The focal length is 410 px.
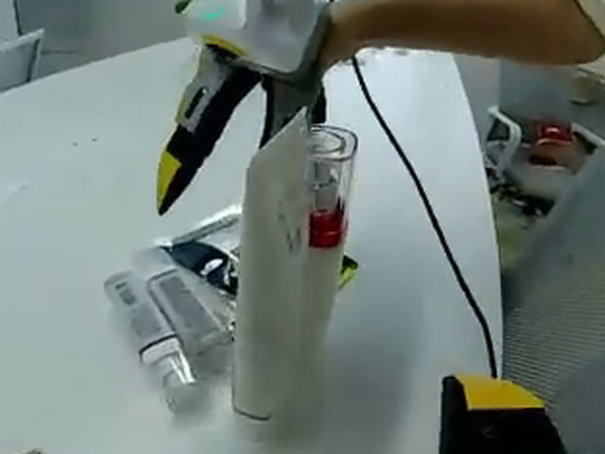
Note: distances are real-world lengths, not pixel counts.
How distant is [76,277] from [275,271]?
26.1 cm

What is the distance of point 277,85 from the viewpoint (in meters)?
0.255

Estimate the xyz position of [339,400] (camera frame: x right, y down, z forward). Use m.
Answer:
(0.030, 0.116, 0.258)

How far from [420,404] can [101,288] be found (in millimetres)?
271

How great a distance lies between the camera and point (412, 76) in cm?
113.8

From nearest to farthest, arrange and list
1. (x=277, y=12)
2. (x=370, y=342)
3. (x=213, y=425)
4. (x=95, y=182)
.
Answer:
1. (x=277, y=12)
2. (x=213, y=425)
3. (x=370, y=342)
4. (x=95, y=182)

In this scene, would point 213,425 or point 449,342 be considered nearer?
point 213,425

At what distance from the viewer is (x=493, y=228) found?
1.482 ft

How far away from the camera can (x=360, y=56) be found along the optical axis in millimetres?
1328

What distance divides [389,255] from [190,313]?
20.8cm

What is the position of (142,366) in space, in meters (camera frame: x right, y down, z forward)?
(-0.107, 0.100, 0.259)

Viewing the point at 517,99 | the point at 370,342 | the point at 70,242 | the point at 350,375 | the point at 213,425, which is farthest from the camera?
the point at 517,99

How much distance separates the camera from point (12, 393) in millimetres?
213

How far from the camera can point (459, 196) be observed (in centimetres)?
51.5

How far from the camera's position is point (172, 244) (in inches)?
14.91

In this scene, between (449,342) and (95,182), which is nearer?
(449,342)

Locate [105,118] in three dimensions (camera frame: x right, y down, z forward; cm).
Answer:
(-35.8, -20.1, 67.2)

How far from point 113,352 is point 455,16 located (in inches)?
13.44

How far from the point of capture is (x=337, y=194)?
0.199m

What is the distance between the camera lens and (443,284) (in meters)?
0.366

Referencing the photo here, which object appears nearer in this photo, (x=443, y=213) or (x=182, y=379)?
(x=182, y=379)

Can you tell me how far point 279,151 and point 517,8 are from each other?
0.229 meters

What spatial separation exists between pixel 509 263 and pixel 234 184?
0.332 metres
